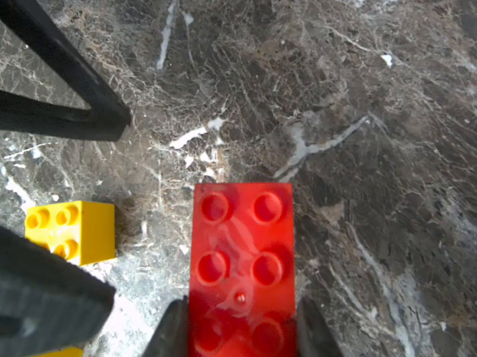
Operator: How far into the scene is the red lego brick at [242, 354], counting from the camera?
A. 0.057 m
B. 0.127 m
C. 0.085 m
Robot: C.
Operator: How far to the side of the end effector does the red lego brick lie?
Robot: 0.001 m right.
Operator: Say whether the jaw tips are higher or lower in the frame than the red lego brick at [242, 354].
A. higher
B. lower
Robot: A.
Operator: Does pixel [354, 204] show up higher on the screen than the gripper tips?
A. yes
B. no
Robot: A.
